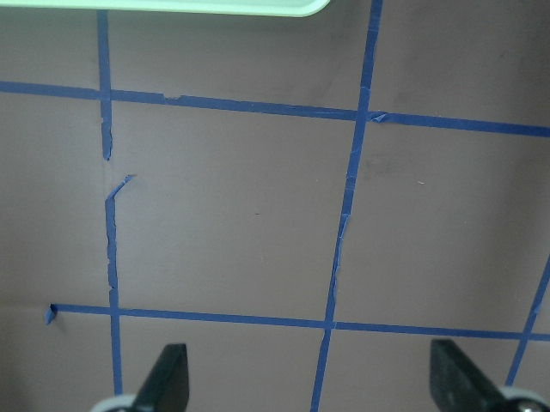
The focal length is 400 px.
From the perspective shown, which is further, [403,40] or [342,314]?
[342,314]

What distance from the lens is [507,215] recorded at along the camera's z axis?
42.0 cm

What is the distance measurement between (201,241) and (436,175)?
251mm

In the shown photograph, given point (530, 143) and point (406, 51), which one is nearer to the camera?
point (406, 51)

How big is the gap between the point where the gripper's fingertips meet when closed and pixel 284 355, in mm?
332

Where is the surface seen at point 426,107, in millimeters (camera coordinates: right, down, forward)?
(144, -96, 382)

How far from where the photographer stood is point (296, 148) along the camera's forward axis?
1.284ft

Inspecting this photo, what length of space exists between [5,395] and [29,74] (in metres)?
0.385

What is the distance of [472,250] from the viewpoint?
432 millimetres

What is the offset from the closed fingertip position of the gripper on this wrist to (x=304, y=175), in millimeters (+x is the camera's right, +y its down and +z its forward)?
(16, -90, 240)

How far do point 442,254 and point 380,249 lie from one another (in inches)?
2.70

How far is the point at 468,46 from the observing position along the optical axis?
14.35 inches

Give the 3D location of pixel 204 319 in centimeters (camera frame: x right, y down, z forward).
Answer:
(-8.1, 12.7, 45.2)

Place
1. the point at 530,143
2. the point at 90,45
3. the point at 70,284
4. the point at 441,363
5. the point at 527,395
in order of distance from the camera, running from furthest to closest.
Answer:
the point at 527,395, the point at 70,284, the point at 530,143, the point at 90,45, the point at 441,363

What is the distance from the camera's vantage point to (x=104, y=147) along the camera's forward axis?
1.269 ft

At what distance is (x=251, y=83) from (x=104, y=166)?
16.6 cm

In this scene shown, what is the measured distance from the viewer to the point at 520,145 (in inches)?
15.58

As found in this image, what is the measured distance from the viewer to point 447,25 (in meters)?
0.359

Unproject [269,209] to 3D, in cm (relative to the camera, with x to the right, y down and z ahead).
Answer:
(-0.7, 0.2, 41.1)

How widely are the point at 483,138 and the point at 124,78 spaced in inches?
13.74

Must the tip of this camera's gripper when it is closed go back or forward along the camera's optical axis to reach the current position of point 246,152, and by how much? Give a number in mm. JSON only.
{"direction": "forward", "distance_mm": 231}

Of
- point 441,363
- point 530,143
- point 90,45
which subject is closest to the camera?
point 441,363

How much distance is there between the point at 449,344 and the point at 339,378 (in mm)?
382

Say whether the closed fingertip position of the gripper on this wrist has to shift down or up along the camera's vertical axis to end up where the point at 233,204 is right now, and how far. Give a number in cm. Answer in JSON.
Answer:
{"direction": "up", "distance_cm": 6.0}

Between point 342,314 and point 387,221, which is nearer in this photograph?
point 387,221

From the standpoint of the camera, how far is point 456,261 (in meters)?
0.436

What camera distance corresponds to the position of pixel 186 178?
1.308 ft
